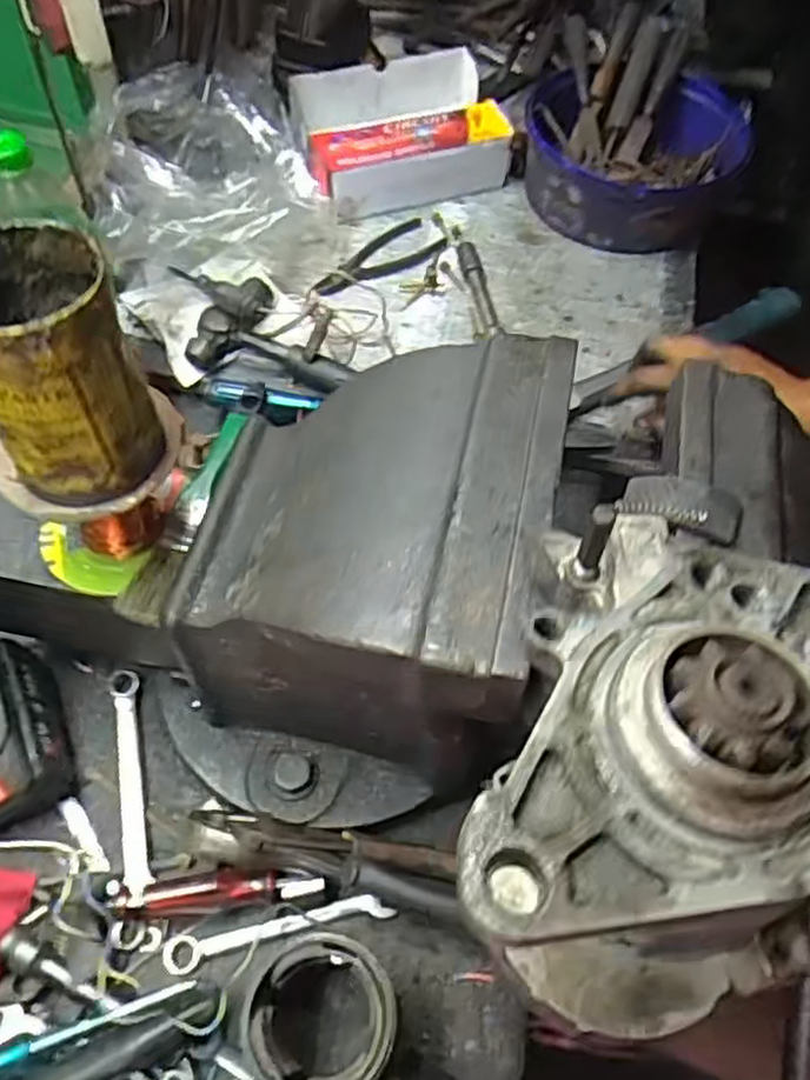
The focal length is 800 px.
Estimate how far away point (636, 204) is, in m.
0.800
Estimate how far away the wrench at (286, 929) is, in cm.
50.5
